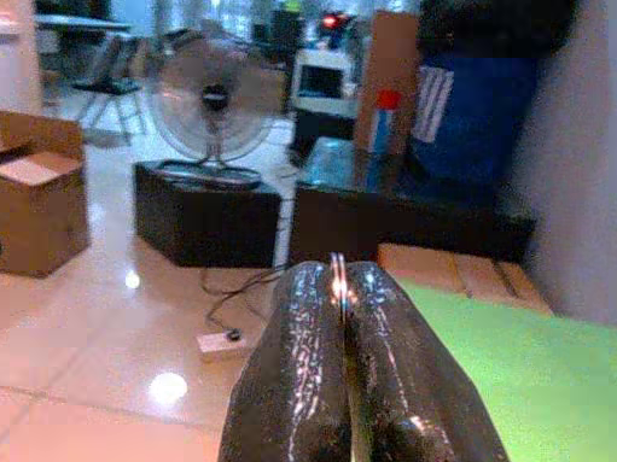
point x=547, y=42 distance from viewpoint - 103.5 centimeters.
camera range to point x=338, y=376 - 6.5 centimeters.
point x=304, y=180 camera depth - 102.6 centimeters.
point x=499, y=24 z-depth - 103.3 centimeters.
viewer distance to point x=570, y=12 - 101.2 centimeters.
point x=428, y=256 depth - 98.3 centimeters.
